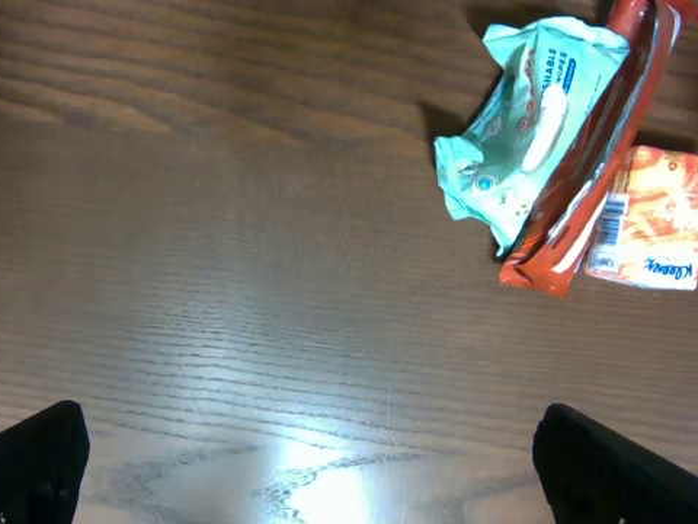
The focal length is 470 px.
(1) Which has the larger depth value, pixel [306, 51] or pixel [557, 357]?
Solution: Pixel [557, 357].
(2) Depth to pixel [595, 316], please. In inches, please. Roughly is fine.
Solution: 12 in.
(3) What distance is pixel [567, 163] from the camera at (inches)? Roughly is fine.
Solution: 10 in.
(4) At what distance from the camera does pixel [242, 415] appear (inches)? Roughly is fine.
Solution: 11 in.
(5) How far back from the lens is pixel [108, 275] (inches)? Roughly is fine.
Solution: 10 in.
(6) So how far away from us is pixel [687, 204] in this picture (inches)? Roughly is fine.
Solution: 10 in.
